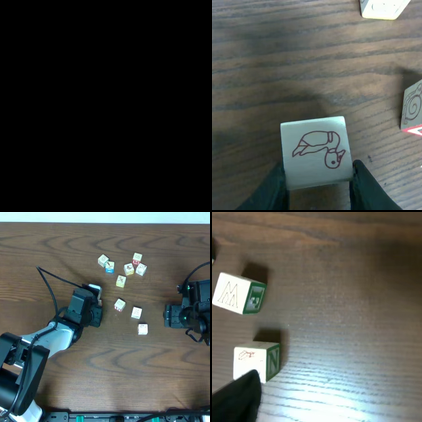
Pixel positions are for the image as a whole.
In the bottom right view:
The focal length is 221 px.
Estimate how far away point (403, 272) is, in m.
0.199
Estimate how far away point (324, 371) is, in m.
0.209
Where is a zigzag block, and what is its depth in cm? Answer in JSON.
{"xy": [238, 295], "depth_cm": 18.8}
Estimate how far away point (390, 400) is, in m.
0.201
